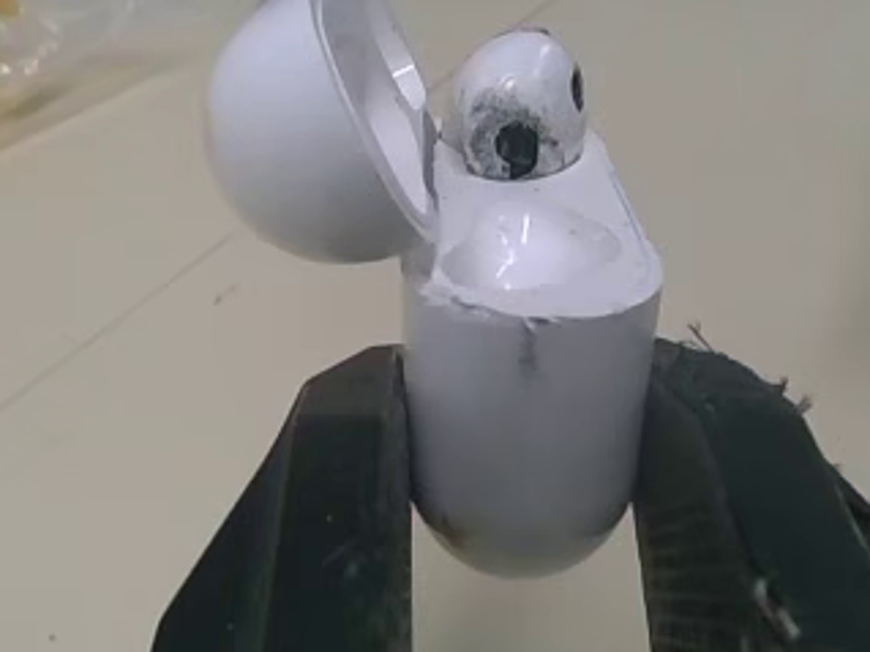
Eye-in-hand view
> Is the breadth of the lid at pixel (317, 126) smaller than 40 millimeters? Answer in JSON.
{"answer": true}
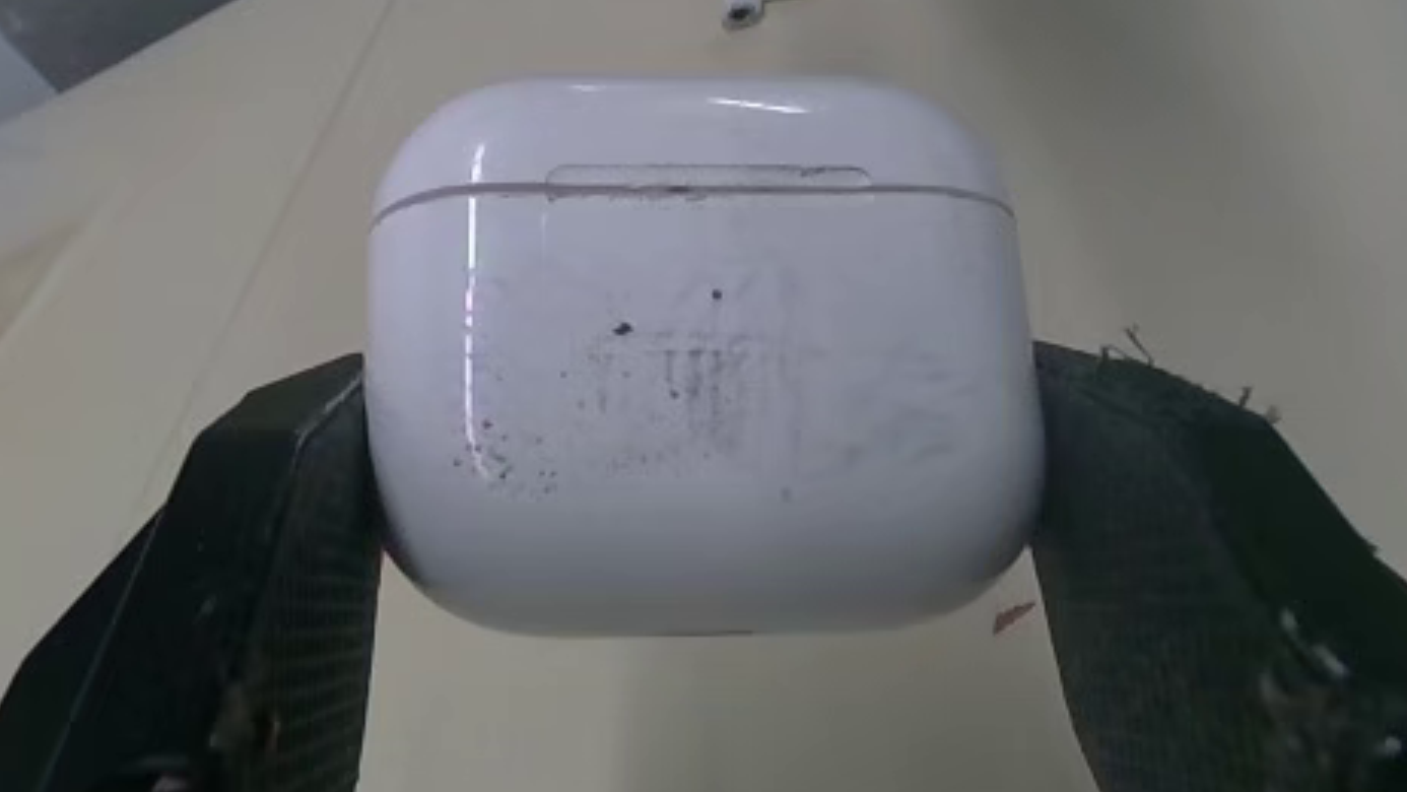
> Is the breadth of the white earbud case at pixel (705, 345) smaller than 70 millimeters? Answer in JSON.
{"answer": true}
